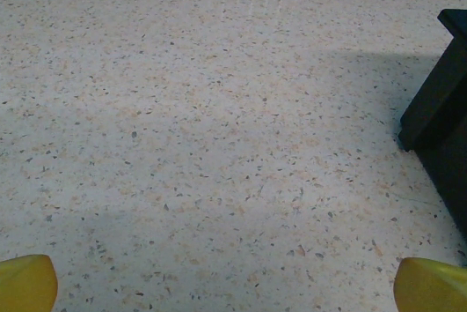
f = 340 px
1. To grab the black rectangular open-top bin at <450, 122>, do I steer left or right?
right
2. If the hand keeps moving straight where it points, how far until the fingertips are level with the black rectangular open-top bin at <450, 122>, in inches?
4.4 inches
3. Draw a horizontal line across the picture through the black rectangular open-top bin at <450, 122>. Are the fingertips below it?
yes
